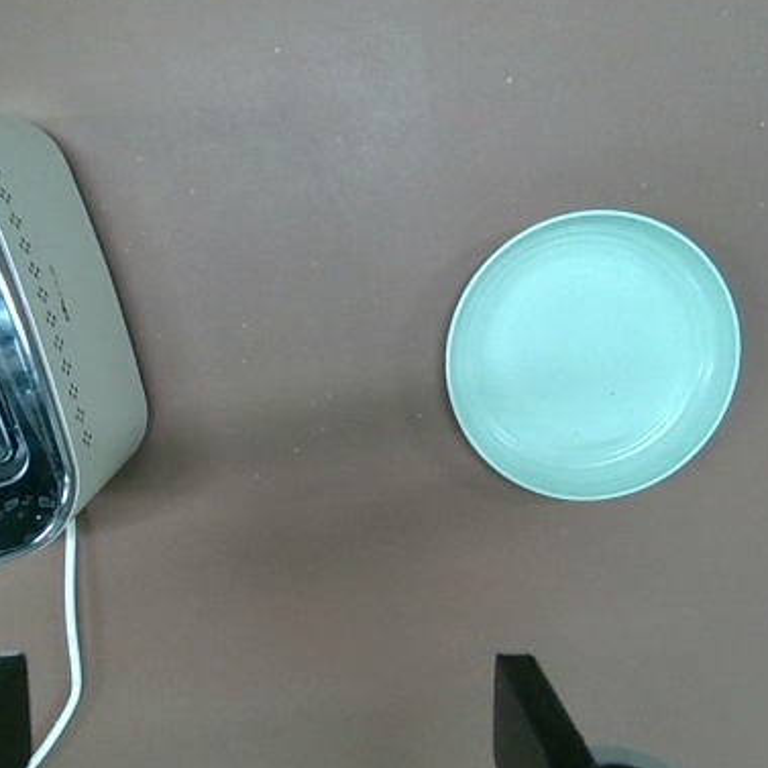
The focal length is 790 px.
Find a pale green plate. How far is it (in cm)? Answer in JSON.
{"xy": [595, 355], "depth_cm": 55.2}
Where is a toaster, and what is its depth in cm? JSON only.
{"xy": [43, 322], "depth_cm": 40.0}
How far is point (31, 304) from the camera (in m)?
0.392
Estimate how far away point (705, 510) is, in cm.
57.4
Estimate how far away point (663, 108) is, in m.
0.528
